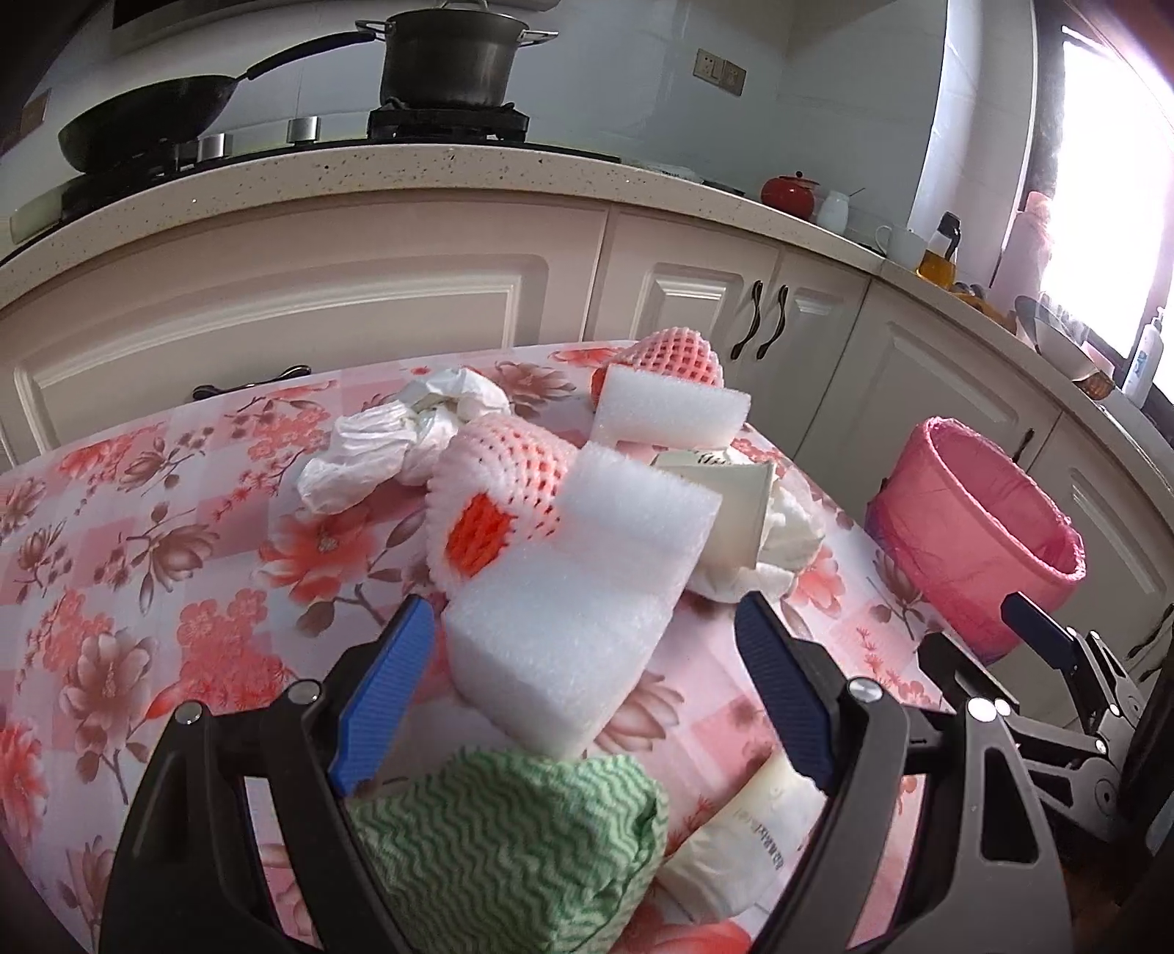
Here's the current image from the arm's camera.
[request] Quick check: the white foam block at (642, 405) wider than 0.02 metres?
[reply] Yep.
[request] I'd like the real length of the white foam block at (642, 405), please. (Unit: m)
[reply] 0.087
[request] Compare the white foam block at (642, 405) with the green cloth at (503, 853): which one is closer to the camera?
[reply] green cloth
